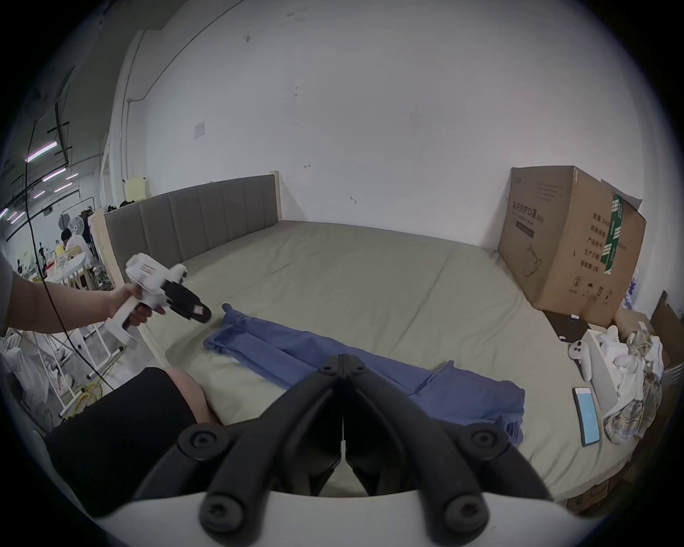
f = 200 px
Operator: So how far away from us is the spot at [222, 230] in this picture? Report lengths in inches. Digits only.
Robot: 40.1
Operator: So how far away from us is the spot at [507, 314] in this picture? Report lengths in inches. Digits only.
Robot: 18.6
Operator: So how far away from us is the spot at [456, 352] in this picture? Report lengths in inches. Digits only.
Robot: 14.8
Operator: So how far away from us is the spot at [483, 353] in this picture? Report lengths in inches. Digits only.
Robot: 14.3
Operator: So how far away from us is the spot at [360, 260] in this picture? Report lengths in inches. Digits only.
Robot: 31.1
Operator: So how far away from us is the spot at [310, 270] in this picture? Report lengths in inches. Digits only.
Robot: 28.5
